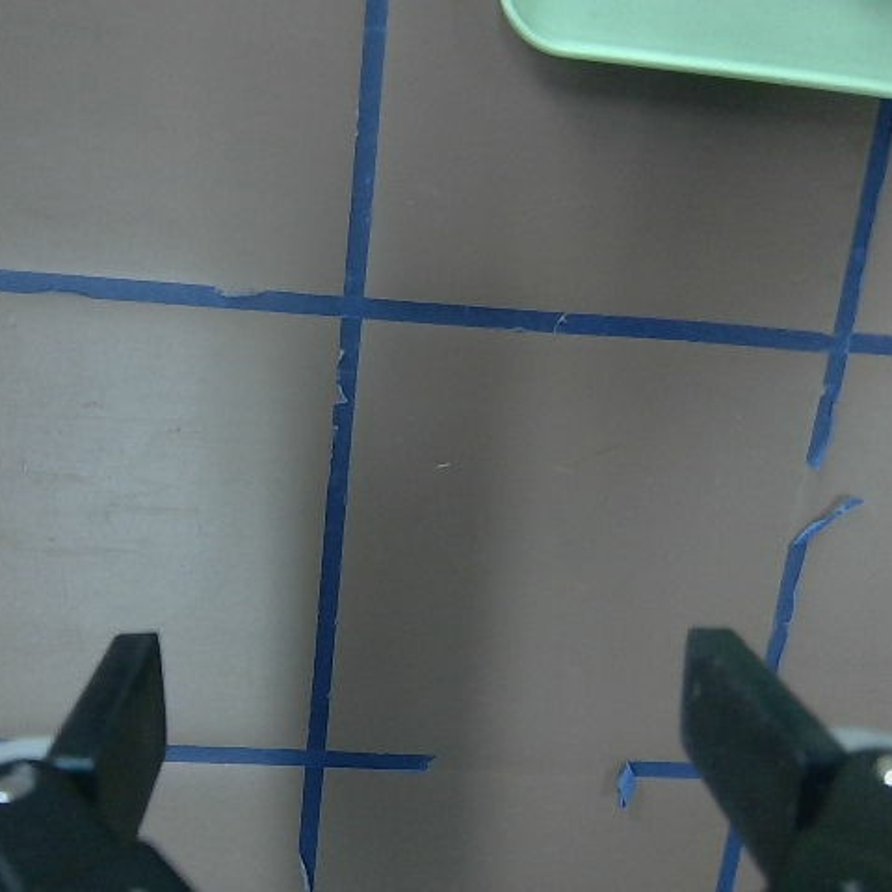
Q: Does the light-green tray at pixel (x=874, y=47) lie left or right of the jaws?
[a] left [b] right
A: [b]
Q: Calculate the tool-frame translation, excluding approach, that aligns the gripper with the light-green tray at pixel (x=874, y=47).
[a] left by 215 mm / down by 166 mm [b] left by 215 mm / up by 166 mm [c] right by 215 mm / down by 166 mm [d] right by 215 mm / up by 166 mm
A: [d]
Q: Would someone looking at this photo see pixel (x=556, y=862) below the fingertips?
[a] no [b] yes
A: [b]
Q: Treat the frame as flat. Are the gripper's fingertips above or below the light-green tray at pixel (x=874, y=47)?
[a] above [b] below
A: [b]
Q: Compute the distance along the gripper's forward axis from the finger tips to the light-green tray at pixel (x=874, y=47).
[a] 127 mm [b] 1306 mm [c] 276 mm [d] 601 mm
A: [c]
